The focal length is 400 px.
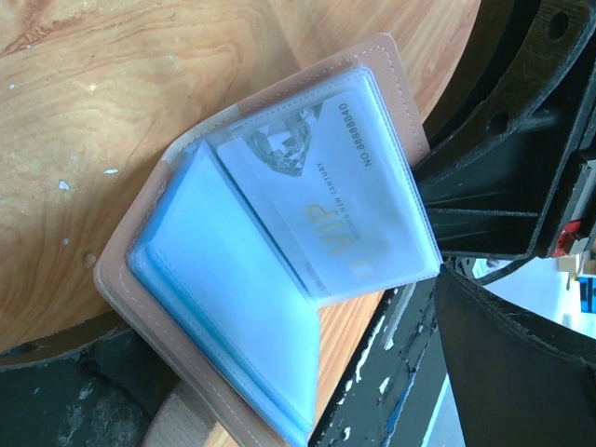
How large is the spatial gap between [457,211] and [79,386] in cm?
13.6

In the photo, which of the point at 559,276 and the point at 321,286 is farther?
the point at 559,276

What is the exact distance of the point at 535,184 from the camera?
146 mm

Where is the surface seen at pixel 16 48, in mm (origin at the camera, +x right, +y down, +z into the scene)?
(-75, -46, 112)

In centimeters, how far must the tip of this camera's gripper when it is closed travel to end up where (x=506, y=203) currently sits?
7.9

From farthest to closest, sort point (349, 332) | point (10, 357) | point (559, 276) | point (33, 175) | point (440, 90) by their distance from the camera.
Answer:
point (559, 276) → point (440, 90) → point (349, 332) → point (33, 175) → point (10, 357)

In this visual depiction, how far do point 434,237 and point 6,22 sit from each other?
0.160 metres

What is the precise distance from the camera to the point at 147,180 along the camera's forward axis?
0.134 metres

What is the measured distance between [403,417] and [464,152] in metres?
0.211

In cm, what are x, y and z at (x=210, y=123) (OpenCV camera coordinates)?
(-3.0, -3.5, 14.5)

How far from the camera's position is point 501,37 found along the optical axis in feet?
0.450

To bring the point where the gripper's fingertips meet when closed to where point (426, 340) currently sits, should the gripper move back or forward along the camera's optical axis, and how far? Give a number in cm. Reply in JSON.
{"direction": "forward", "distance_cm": 15.0}

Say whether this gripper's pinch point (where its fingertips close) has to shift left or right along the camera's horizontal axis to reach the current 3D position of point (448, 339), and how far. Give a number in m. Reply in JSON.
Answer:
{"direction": "right", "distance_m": 0.039}

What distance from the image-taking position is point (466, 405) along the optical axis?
111mm

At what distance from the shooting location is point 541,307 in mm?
603

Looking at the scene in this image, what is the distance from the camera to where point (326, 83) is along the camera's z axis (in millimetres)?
129

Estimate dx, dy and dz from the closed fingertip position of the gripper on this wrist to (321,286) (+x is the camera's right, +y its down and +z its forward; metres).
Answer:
(0.000, 0.007, 0.014)

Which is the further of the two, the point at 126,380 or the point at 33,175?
the point at 33,175

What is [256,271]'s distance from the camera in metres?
0.134

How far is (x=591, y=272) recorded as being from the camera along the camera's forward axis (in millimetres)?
3816

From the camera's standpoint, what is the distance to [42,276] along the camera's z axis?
117 mm

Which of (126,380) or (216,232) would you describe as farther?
(216,232)

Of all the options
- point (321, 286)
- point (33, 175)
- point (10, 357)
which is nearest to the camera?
point (10, 357)

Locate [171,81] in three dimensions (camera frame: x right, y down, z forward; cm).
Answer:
(-4.4, -5.0, 14.4)

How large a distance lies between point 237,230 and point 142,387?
0.182ft

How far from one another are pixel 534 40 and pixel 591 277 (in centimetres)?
465.4

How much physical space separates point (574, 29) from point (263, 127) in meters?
0.097
